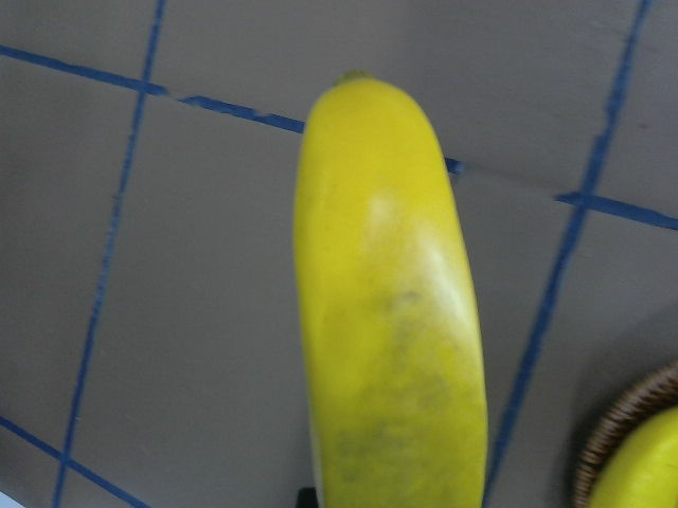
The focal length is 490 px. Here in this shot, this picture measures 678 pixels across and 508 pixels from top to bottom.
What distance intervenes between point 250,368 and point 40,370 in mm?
261

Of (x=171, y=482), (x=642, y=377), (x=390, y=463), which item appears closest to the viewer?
(x=390, y=463)

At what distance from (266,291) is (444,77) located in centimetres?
23.0

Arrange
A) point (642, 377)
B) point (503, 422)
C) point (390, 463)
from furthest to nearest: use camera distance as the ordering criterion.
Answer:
point (503, 422) > point (642, 377) > point (390, 463)

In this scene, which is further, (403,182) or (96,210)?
(96,210)

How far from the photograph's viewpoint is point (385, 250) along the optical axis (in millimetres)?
113

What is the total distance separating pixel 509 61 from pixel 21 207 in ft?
1.668

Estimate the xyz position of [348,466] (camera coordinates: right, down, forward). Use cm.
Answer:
(0.2, 5.0, 11.5)

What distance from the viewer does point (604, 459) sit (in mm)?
309

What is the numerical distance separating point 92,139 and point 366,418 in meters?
0.483

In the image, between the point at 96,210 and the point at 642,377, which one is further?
the point at 96,210

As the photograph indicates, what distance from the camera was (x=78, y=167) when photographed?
1.641ft

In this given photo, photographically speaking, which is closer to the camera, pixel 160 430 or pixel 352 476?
pixel 352 476

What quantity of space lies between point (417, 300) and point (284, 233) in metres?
0.321

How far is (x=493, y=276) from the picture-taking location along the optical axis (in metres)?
0.368

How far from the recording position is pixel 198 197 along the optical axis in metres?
0.453

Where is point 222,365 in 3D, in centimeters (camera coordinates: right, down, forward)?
(-10.8, 10.5, 45.2)

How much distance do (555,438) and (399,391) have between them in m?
0.304

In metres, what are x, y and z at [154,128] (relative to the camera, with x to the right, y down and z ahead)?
(-0.177, -0.118, 0.467)

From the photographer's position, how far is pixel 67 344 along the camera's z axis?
51.6 centimetres

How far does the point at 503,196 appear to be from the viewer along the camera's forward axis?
363 mm

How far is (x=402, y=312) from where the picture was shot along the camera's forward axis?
0.111 meters

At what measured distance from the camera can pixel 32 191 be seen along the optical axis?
20.64 inches
